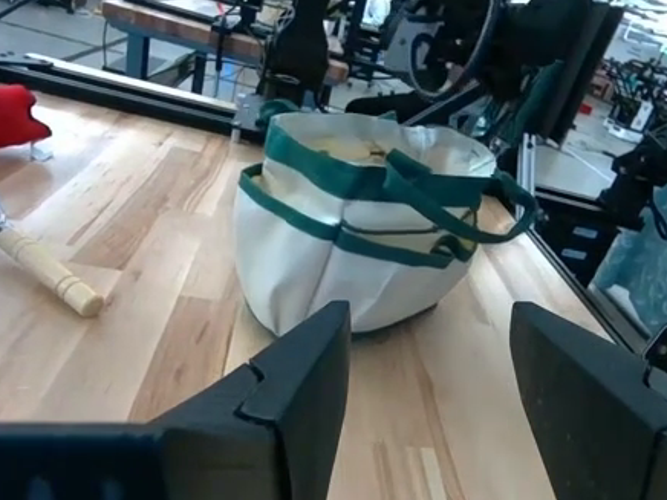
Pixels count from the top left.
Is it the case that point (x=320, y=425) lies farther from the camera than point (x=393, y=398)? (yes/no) No.
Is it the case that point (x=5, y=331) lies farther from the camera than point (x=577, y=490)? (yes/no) Yes.
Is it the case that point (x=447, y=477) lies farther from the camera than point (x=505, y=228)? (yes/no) No.
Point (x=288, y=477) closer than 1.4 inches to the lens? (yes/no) No.
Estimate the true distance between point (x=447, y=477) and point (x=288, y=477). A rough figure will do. ~10 inches.
